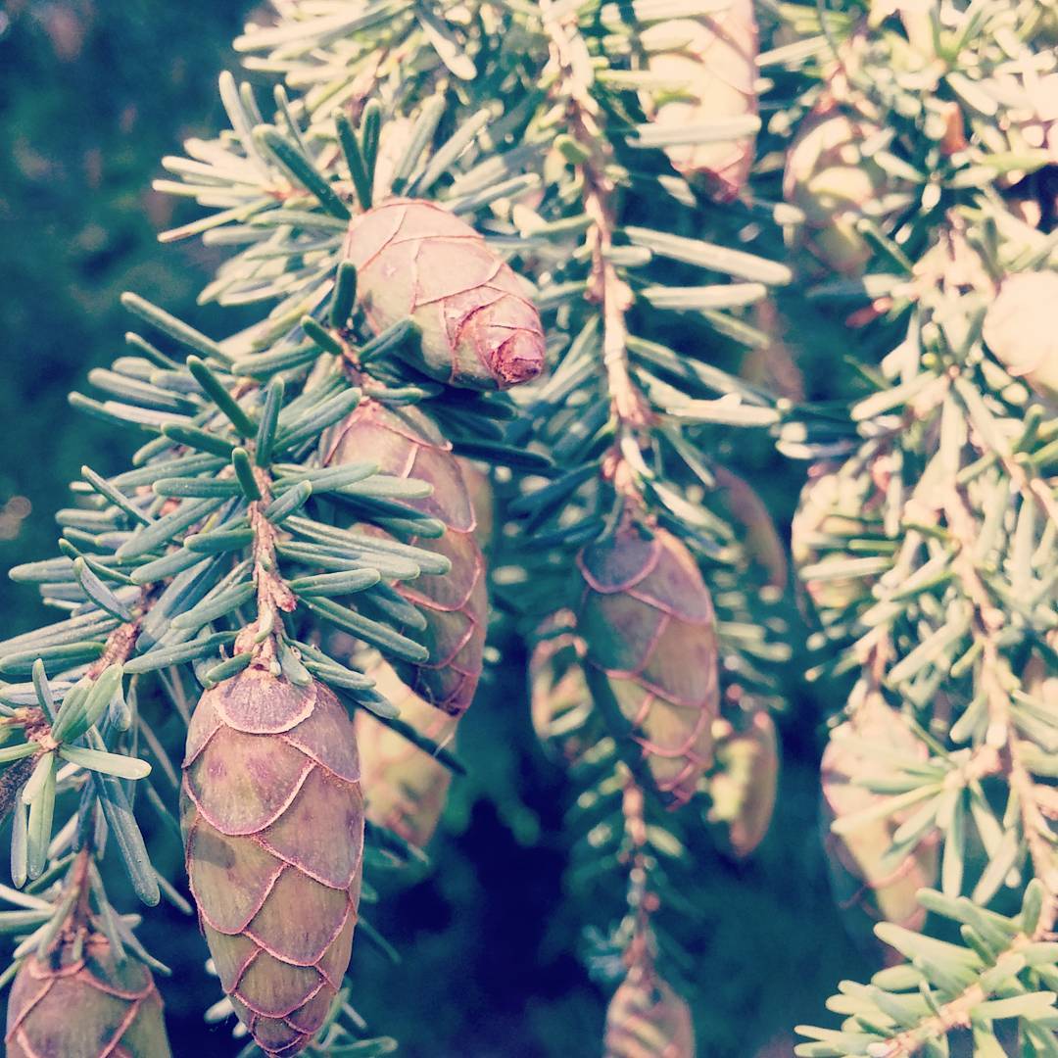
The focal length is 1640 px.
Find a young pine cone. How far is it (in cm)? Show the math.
Pixel: (273, 847)
Endpoints: (264, 670), (286, 1054)
Size in pixels = √((286 - 264)² + (1054 - 670)²) = 385 px
True size ≈ 2.5 cm
Depth = focal length × true size / size in pixels = 1640 × 2.5 / 385 = 10.6 cm
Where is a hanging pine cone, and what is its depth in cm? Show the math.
Pixel: (458, 545)
Endpoints: (395, 409), (468, 703)
Size in pixels = √((468 - 395)² + (703 - 409)²) = 303 px
True size ≈ 2.2 cm
Depth = focal length × true size / size in pixels = 1640 × 2.2 / 303 = 11.9 cm
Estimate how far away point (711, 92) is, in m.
0.13
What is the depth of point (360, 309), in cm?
12.2
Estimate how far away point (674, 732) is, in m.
0.13
